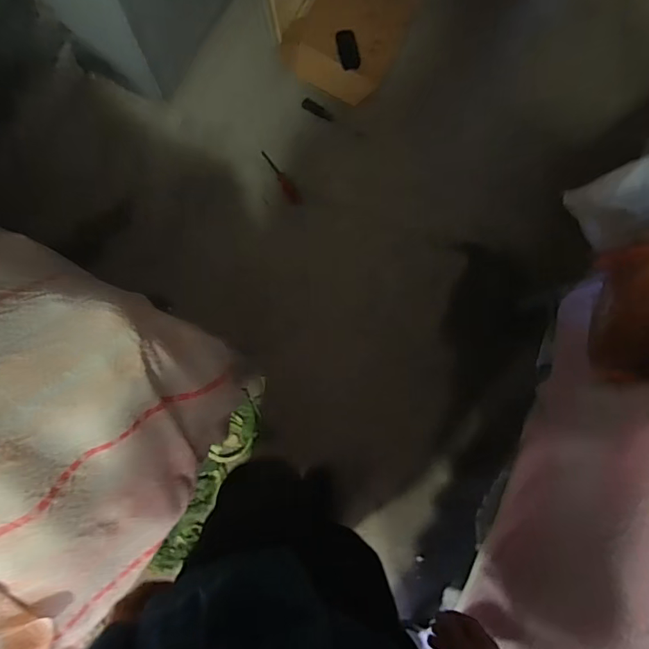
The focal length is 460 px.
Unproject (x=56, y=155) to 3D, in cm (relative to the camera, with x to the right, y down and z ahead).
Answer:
(-69.5, -43.9, 120.5)

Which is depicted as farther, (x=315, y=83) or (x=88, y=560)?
(x=315, y=83)

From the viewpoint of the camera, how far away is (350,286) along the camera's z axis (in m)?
1.405

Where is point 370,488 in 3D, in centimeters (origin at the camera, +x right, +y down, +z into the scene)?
(13.1, 46.8, 132.6)

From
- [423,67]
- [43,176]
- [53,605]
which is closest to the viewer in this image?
[53,605]

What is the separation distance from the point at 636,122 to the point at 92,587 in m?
1.764

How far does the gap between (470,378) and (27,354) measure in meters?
1.162

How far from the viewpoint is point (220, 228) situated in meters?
1.371

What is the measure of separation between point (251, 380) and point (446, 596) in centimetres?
69.1

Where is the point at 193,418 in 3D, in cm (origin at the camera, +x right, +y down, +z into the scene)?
(-21.9, 15.7, 77.5)

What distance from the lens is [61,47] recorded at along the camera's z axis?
3.930 ft

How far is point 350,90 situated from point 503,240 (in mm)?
625

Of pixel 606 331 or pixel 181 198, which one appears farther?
pixel 181 198

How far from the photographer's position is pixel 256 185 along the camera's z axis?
137.0 cm

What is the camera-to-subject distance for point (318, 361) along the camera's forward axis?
1.391 m

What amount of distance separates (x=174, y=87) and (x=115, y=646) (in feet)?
4.225

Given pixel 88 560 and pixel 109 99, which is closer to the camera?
pixel 88 560

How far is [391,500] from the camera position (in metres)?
1.315

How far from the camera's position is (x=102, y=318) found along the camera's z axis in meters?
0.589

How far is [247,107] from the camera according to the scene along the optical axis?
4.431 ft

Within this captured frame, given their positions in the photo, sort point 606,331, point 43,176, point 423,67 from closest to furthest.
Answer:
point 606,331, point 43,176, point 423,67

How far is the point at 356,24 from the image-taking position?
1319mm

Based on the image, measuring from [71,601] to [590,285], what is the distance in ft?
3.381
